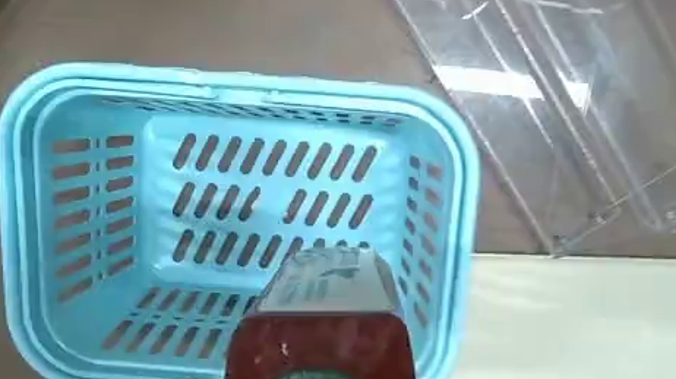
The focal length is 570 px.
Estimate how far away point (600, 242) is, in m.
0.567
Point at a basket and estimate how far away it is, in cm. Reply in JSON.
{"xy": [158, 188], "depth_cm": 55.7}
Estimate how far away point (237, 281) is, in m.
0.577
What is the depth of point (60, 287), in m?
0.432
